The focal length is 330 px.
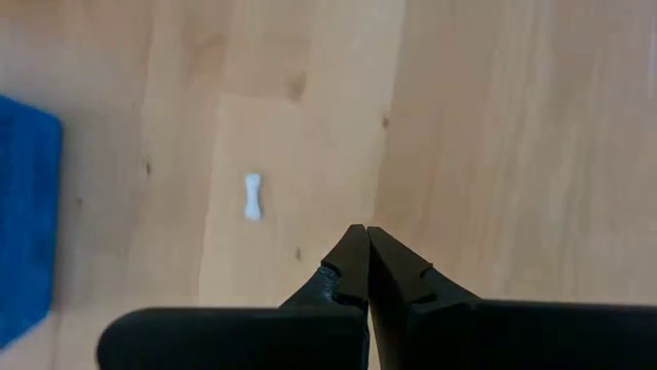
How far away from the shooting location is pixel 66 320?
0.670ft

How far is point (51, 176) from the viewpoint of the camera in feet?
0.640

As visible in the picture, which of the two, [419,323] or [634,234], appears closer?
[419,323]

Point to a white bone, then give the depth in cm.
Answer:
(253, 197), 18.4 cm

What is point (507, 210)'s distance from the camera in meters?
0.167

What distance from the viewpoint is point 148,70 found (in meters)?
0.189

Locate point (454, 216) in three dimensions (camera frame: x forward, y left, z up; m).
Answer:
(0.170, -0.063, -0.014)

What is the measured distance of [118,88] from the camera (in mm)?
192

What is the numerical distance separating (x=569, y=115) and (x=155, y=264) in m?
0.236

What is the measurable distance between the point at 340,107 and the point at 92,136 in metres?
0.148

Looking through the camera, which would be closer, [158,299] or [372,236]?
[372,236]

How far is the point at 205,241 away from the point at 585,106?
20.9 centimetres

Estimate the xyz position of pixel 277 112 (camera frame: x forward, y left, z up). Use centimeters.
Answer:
(18.0, 2.9, 4.1)

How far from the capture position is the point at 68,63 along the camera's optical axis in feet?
0.642

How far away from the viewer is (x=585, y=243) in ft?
0.533

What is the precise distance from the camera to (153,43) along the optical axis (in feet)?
0.617

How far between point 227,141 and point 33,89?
12.8 cm

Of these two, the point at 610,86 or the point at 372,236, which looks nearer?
the point at 372,236
